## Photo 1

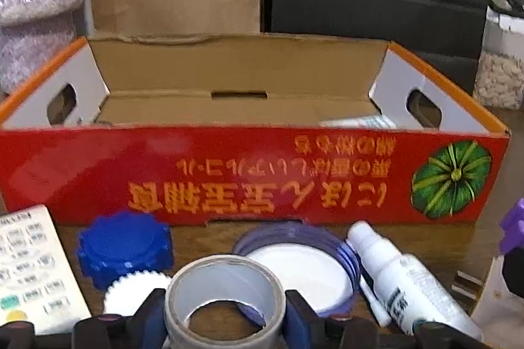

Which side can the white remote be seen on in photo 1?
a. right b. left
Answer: b
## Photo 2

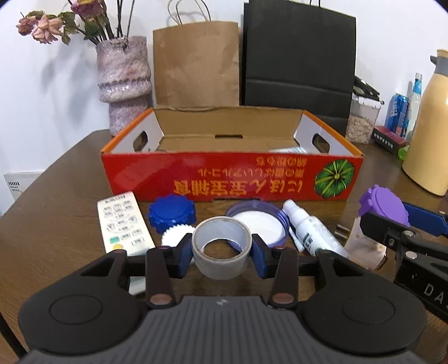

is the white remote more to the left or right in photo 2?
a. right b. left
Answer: b
